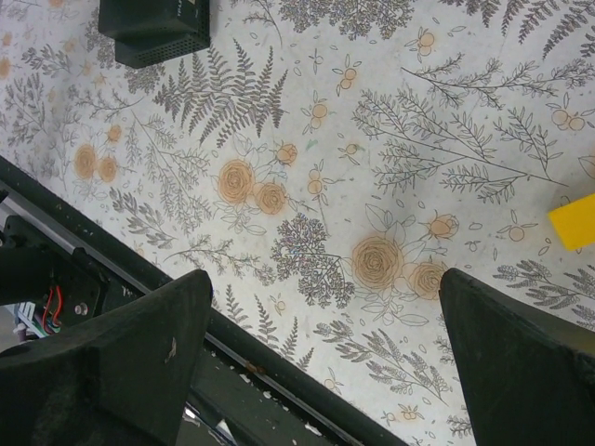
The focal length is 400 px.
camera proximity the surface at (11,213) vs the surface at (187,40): the surface at (187,40)
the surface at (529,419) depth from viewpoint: 8.0 centimeters
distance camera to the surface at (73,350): 7.7 centimeters
